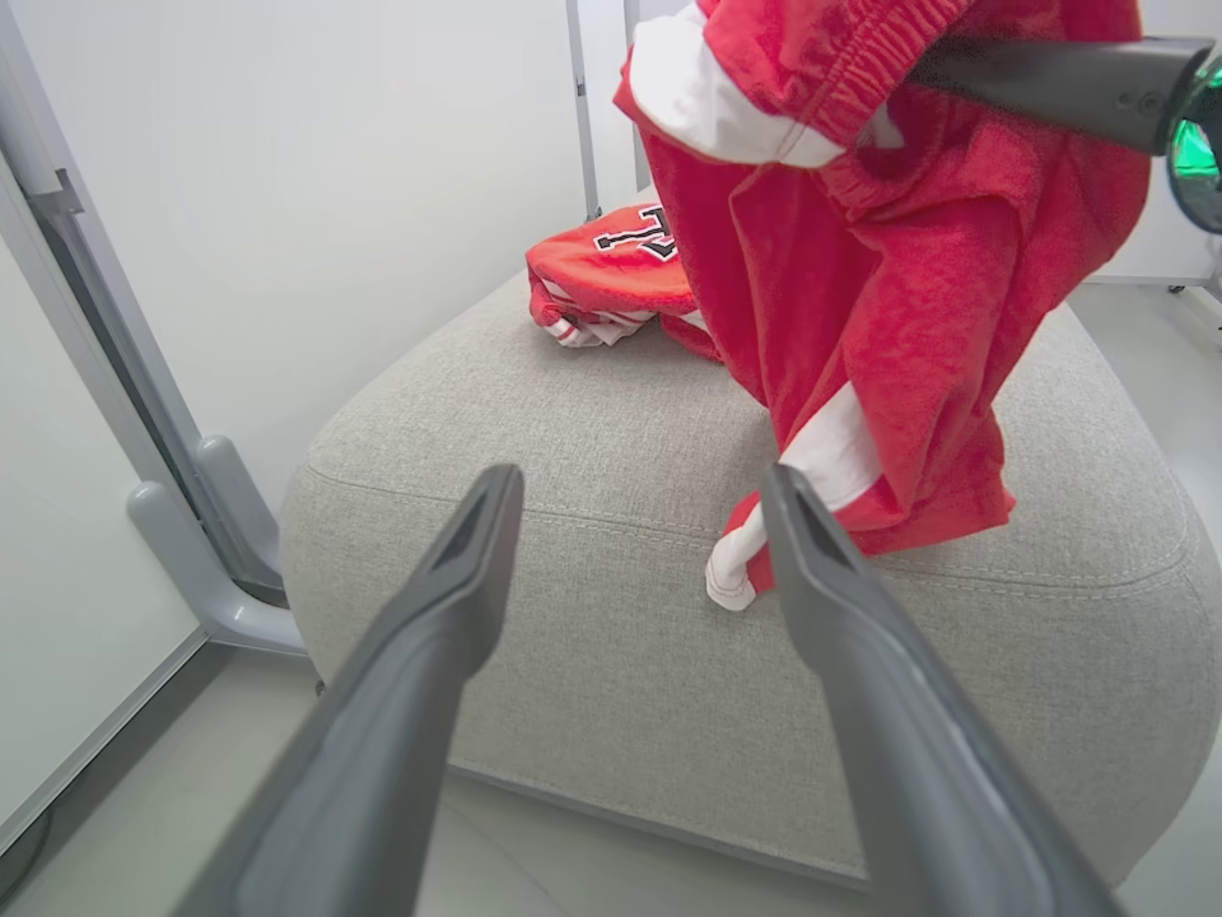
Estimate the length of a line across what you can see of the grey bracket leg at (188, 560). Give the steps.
Actual size ≈ 19.8 cm
Edges: (128, 497), (274, 650)
Apparent size = √((274 − 128)² + (650 − 497)²) = 211 px
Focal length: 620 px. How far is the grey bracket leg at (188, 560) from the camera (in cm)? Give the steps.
Depth = focal length × actual size / apparent size = 620 × 19.8 / 211 = 58.2 cm
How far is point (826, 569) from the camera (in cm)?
7.8
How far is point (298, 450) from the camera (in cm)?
72.2
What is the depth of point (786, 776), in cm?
32.2
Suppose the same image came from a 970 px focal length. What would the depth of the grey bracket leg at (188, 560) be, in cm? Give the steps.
Depth = focal length × actual size / apparent size = 970 × 19.8 / 211 = 91.0 cm
